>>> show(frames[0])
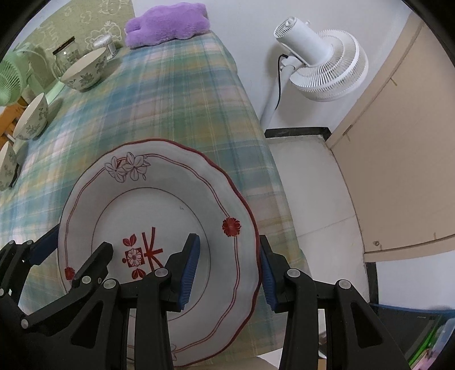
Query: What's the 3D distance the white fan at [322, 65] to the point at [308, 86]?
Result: 8.3 centimeters
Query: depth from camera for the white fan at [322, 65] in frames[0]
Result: 34.2 centimeters
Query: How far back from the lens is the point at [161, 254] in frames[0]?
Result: 12.6 centimeters
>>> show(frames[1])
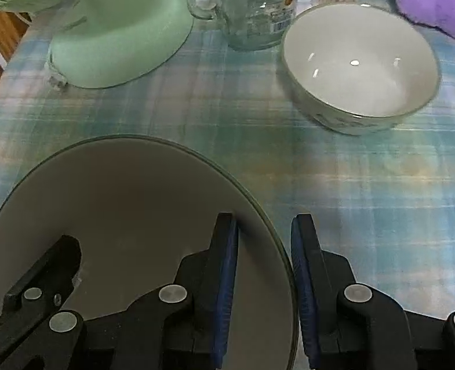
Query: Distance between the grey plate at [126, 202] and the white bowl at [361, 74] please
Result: 24.5 centimeters
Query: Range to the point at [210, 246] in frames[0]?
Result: 12.0 centimeters
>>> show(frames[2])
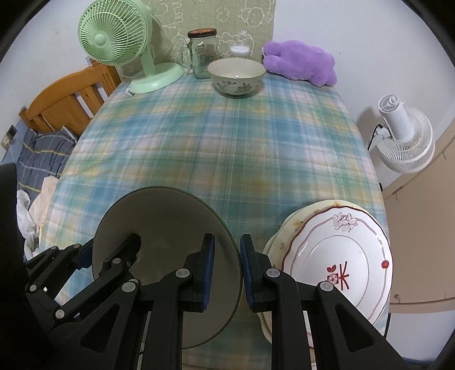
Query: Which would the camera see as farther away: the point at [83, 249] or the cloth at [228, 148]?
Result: the cloth at [228, 148]
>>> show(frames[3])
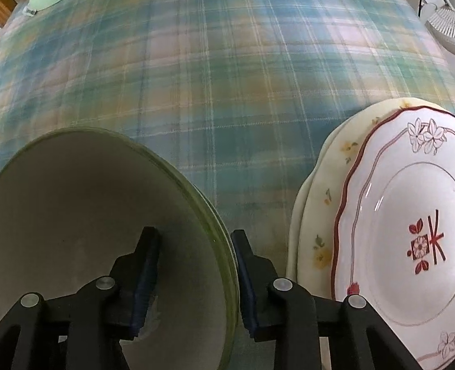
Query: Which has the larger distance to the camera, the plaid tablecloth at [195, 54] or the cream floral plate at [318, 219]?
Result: the plaid tablecloth
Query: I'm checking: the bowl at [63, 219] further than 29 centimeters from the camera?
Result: no
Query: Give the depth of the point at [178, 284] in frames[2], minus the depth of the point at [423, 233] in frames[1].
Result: -18.3 centimeters
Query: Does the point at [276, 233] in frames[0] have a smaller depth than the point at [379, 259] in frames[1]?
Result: yes
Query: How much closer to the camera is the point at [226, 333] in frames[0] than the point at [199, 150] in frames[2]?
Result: 20.8 centimeters
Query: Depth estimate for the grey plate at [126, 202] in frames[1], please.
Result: 14.7 centimeters
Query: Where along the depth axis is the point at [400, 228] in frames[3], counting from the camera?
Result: 14.2 centimeters
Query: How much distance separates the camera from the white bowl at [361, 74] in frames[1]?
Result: 29.6 centimeters
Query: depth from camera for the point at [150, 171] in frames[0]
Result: 13.1 centimeters
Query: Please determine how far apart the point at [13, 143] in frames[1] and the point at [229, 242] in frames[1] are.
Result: 32.6 centimeters
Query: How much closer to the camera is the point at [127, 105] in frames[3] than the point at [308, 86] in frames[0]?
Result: 19.2 centimeters
